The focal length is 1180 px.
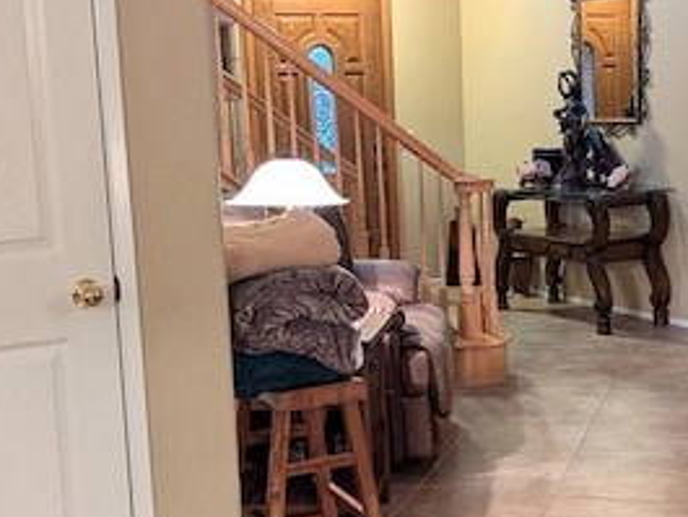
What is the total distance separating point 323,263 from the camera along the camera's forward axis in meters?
2.90

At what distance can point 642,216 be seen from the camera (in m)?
6.45

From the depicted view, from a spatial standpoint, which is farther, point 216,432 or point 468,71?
point 468,71

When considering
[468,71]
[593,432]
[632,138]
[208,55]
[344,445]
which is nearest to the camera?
[208,55]

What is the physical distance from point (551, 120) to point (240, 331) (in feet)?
15.7

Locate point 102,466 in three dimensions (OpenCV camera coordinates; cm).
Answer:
(-52, 45, 253)

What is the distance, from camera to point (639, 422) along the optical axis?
450 cm

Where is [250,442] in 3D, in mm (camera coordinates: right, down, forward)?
(-259, 515, 3279)

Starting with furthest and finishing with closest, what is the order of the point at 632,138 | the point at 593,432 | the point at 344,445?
the point at 632,138
the point at 593,432
the point at 344,445

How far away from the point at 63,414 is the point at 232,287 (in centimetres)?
54

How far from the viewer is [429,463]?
4109 millimetres

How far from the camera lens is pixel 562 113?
6683 mm

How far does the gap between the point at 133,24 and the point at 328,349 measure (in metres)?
0.90

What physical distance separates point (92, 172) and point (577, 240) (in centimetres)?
424

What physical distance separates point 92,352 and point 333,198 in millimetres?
1809

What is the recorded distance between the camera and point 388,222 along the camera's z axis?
20.0ft

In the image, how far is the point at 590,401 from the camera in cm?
484

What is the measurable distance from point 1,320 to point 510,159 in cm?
561

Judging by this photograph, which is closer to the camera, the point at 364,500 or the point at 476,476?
the point at 364,500

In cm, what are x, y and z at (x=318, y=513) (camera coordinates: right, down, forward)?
(-7, 74, 339)

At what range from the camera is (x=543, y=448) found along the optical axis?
4.23 m

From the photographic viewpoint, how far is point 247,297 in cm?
280

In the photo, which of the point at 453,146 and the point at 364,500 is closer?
the point at 364,500
